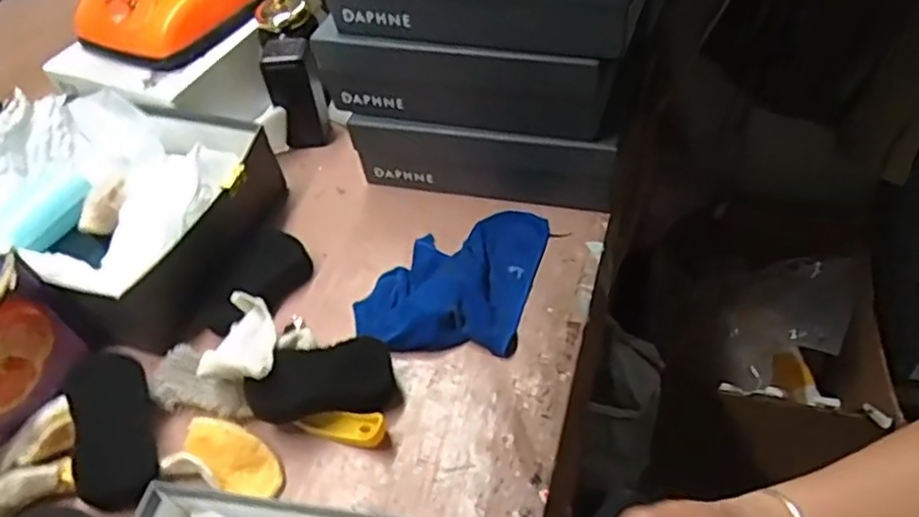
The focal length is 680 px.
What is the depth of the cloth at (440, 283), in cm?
69.5
